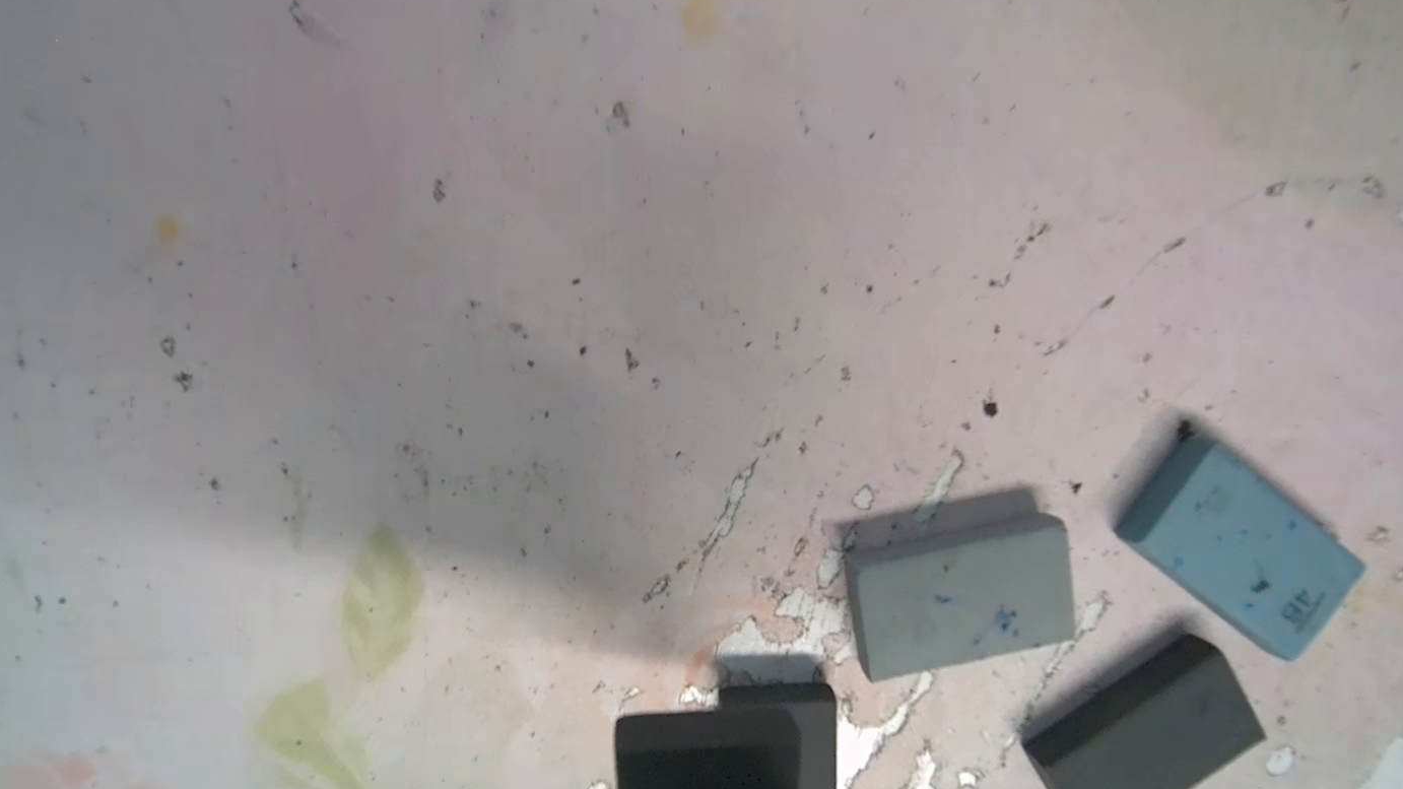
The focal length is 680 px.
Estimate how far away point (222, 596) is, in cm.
13.7
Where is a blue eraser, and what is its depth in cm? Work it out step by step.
Position in the image: (1207, 523)
Edges: (1153, 476), (1330, 618)
Span in the image = sqrt((1330 - 1153)**2 + (618 - 476)**2) = 227 px
Real span ~ 4.6 cm
Distance from the camera = focal length * real span / span in the image = 680 * 4.6 / 227 = 13.8 cm
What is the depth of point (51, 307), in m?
0.127
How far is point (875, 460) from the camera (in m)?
0.141
